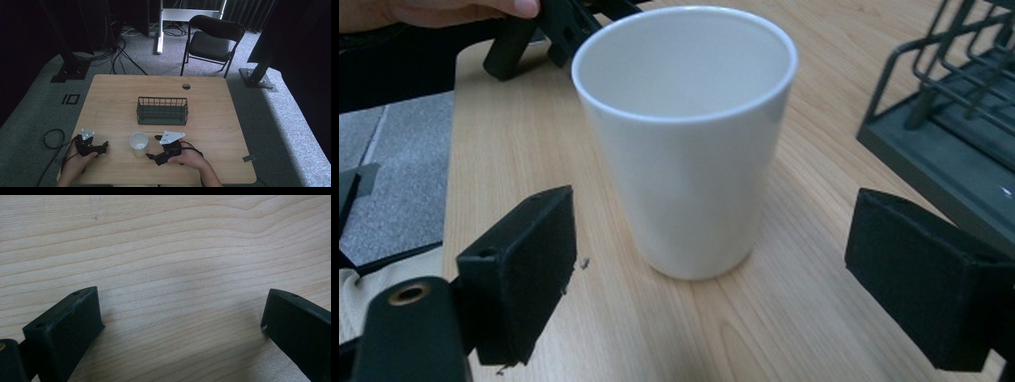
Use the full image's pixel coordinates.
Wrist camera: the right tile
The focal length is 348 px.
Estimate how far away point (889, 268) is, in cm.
8.0
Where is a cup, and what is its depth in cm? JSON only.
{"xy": [687, 134], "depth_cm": 9.9}
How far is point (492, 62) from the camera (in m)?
0.30
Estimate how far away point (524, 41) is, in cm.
29.1
